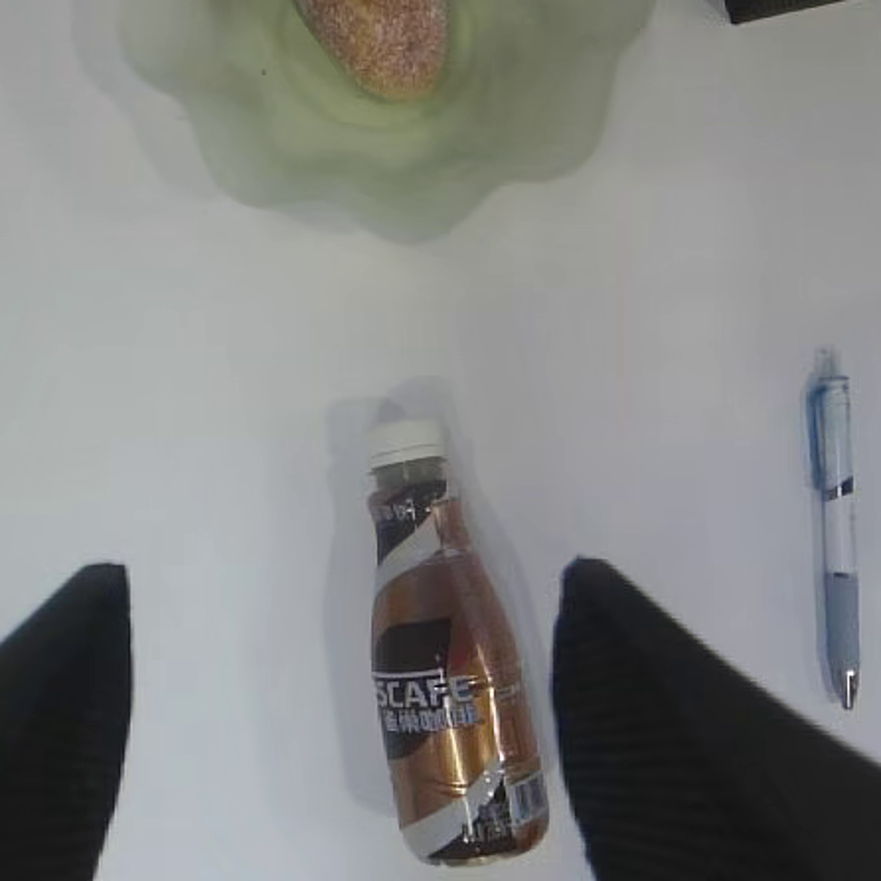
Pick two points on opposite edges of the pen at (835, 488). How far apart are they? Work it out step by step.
Real size ≈ 15.0 cm
Edges: (830, 352), (844, 705)
Apparent size = √((844 - 830)² + (705 - 352)²) = 353 px
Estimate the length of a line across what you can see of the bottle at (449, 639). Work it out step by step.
Real size ≈ 5.6 cm
Edges: (371, 656), (511, 627)
Apparent size = √((511 - 371)² + (656 - 627)²) = 143 px
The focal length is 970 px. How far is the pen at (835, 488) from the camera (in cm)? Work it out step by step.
Distance from the camera = focal length · real size / apparent size = 970 · 15.0 / 353 = 41.2 cm
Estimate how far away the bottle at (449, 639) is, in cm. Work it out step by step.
Distance from the camera = focal length · real size / apparent size = 970 · 5.6 / 143 = 38.0 cm
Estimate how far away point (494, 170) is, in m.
0.442
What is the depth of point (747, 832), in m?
0.072
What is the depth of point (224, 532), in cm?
42.3
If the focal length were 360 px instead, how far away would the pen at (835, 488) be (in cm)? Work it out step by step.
Distance from the camera = focal length · real size / apparent size = 360 · 15.0 / 353 = 15.3 cm
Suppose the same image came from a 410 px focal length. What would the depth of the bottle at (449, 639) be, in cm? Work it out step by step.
Distance from the camera = focal length · real size / apparent size = 410 · 5.6 / 143 = 16.1 cm
